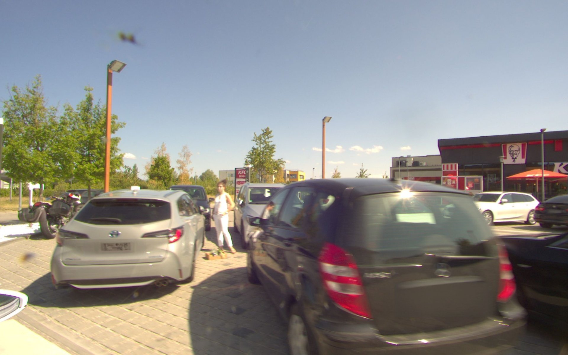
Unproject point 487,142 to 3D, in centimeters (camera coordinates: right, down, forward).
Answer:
(1995, -384, 2845)

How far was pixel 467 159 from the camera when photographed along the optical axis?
30448mm

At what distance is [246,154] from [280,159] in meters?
2.64

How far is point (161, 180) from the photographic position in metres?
30.3

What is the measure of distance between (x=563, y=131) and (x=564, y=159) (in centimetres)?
275

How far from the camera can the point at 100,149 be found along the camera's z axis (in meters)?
11.4

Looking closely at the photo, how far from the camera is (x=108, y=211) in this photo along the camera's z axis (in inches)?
155

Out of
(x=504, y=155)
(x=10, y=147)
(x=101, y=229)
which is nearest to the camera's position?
(x=101, y=229)

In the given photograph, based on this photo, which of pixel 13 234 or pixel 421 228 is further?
pixel 13 234

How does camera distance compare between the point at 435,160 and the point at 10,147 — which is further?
the point at 435,160

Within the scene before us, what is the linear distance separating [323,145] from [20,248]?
15563 mm

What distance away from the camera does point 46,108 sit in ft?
34.3

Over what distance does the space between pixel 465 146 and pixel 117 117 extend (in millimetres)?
31862

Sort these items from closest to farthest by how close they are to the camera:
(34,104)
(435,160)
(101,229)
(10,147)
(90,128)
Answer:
(101,229) < (10,147) < (34,104) < (90,128) < (435,160)

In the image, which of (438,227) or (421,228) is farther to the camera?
(421,228)

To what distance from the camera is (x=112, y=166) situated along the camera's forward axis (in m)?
11.5

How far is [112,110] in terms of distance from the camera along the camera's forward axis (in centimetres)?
1136

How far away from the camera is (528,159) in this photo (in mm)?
27931

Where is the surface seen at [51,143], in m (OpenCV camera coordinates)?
(-7.97, -1.32, 9.96)

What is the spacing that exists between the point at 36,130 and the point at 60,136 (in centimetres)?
75

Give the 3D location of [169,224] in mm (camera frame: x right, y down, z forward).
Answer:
(-1575, 546, 3976)

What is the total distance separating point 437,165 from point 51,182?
6959 cm

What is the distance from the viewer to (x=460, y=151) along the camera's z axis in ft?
101
